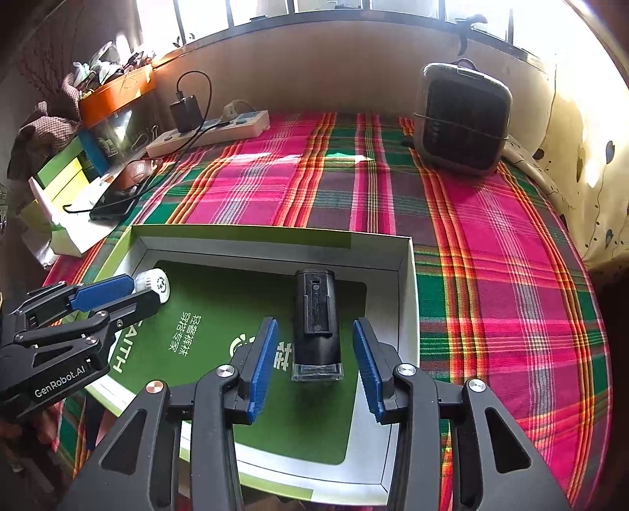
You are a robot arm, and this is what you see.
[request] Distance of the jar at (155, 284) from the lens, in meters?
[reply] 0.151 meters
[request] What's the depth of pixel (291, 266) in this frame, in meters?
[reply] 0.171 meters
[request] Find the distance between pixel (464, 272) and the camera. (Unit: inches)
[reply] 6.3 inches
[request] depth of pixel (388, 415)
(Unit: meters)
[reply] 0.064 meters
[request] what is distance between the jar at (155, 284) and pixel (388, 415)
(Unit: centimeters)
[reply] 16.9 centimeters
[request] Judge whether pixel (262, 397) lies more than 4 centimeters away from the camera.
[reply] yes
